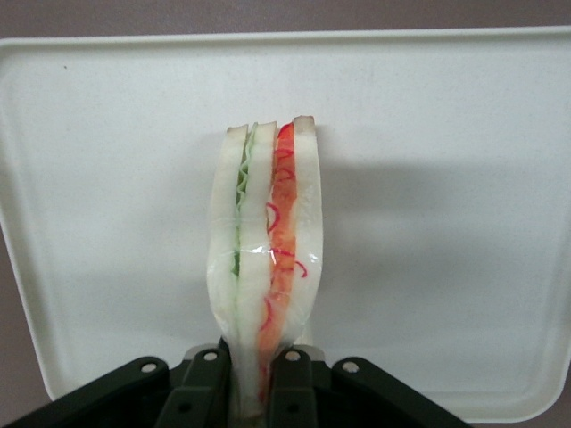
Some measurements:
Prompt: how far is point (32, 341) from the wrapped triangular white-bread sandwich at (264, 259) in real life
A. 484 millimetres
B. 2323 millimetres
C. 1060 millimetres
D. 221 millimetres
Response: D

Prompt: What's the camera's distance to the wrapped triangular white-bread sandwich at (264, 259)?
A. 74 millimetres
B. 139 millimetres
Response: B

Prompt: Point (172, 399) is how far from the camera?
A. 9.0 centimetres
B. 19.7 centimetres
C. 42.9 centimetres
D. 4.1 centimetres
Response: A

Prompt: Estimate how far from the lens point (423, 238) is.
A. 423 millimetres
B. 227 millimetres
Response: B

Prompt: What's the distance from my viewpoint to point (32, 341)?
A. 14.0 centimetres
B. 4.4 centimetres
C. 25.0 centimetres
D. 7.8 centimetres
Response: C

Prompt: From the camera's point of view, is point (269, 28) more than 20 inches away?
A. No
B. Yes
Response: A

